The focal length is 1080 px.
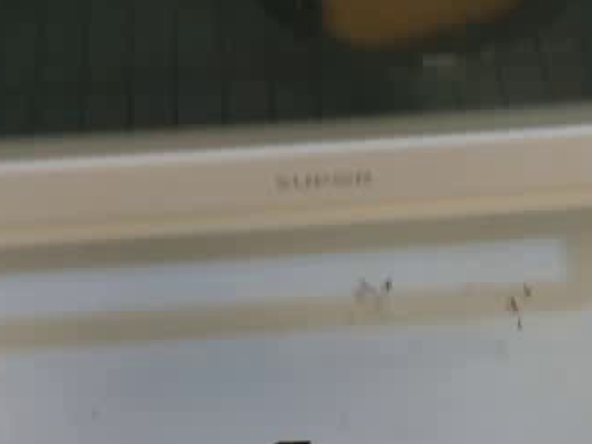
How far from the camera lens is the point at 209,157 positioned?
0.47m

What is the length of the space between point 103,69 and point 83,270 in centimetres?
14.0

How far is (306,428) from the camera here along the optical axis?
49.2 cm

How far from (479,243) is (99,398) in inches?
7.94

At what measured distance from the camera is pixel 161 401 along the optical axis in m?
0.51

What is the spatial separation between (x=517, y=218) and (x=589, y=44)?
0.13 meters

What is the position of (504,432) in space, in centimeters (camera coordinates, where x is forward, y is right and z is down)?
(48.5, 9.4, 9.5)

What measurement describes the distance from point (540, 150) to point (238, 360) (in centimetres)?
17.1

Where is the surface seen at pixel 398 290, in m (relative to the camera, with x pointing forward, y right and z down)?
(0.534, 0.051, 0.034)

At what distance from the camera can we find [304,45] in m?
0.44

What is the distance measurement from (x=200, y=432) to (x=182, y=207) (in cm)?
10.3

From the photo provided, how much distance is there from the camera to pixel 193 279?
544mm

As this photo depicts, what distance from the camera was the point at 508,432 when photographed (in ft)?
1.59

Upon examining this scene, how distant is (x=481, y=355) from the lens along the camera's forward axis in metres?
0.51

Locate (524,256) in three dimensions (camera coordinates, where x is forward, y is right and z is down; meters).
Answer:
(0.543, 0.115, 0.017)

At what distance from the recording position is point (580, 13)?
17.15 inches

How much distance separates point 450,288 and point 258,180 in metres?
0.12

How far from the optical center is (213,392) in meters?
0.51
